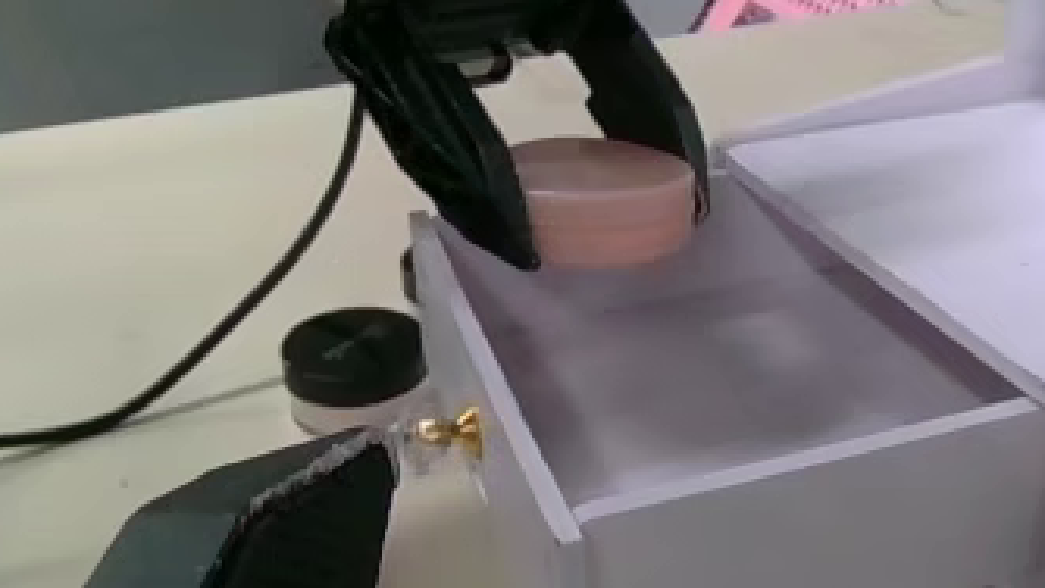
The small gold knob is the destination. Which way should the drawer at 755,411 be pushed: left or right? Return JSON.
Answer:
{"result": "left"}
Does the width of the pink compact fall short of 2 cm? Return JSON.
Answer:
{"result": false}
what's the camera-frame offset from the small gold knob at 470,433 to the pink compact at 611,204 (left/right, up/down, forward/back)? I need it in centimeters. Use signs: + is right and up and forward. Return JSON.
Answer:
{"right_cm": 2.9, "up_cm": 5.4, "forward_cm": 2.6}
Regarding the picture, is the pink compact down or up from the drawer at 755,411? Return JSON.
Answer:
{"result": "up"}
